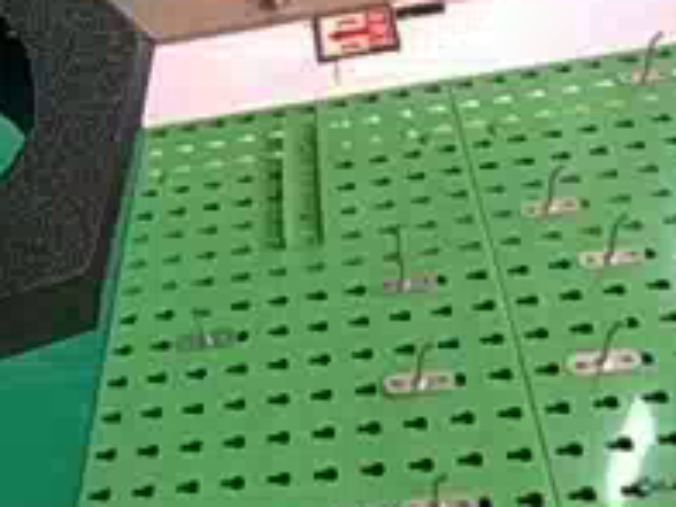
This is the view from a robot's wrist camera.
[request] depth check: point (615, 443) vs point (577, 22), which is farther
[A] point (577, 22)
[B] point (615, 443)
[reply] A
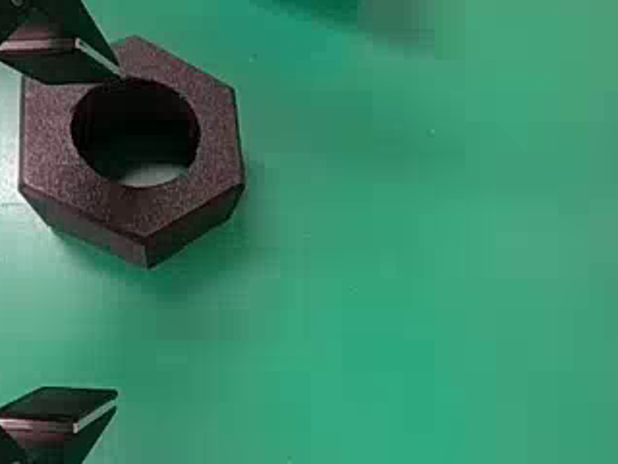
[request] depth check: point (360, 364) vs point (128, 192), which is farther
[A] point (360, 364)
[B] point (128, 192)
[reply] A
